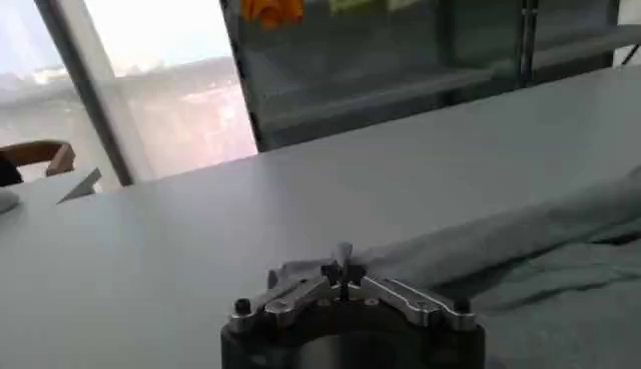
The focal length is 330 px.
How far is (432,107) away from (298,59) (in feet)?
2.250

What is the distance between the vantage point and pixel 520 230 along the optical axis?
27.7cm

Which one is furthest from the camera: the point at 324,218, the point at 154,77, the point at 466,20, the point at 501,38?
the point at 154,77

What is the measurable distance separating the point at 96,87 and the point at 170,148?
40.8 cm

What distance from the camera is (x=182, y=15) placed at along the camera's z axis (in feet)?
4.736

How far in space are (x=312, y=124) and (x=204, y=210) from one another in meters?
1.121

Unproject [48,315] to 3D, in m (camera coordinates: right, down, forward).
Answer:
(-0.239, 0.111, 0.287)

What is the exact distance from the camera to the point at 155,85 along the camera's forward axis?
5.046 feet

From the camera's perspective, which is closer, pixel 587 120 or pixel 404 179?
pixel 404 179

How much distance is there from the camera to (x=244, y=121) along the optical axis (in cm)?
166.8

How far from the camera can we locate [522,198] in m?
0.322

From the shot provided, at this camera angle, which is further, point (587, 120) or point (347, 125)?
point (347, 125)

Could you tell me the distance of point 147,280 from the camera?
1.013ft

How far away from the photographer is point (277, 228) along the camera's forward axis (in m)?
0.352

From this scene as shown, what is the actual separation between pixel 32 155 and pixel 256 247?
1.597m

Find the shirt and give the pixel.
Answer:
(522, 251)

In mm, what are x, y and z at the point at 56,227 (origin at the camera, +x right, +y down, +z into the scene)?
(-371, 54, 459)

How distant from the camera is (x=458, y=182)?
372 millimetres
